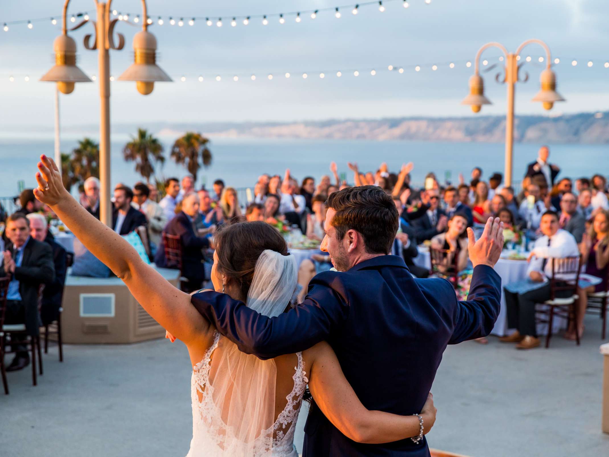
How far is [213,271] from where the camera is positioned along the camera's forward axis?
1.84 meters

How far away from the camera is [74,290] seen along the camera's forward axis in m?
6.19

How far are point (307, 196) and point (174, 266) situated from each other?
15.9 feet

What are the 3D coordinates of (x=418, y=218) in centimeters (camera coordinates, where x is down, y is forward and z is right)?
(-13, 898, 153)

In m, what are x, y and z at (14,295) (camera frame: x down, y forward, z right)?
(0.54, 5.40, -2.31)

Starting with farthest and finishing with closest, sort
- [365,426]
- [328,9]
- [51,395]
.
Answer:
1. [328,9]
2. [51,395]
3. [365,426]

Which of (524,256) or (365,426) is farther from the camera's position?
(524,256)

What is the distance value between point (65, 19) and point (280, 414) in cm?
535

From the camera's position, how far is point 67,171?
25.9 meters

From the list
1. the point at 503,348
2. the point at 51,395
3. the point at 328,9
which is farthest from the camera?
the point at 328,9

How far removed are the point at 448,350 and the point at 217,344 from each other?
4.77 meters

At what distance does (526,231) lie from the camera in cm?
887

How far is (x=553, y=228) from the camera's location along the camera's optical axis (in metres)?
6.46

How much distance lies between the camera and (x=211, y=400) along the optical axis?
1874 millimetres

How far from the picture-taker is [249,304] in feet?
5.83

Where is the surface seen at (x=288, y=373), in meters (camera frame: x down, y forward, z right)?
(0.38, 1.77, -0.04)

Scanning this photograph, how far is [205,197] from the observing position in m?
9.06

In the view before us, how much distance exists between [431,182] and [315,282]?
985cm

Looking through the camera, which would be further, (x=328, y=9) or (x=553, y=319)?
(x=328, y=9)

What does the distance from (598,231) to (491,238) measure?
5.66m

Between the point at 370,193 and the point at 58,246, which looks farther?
the point at 58,246

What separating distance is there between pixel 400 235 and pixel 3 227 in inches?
205

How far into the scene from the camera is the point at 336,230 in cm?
171
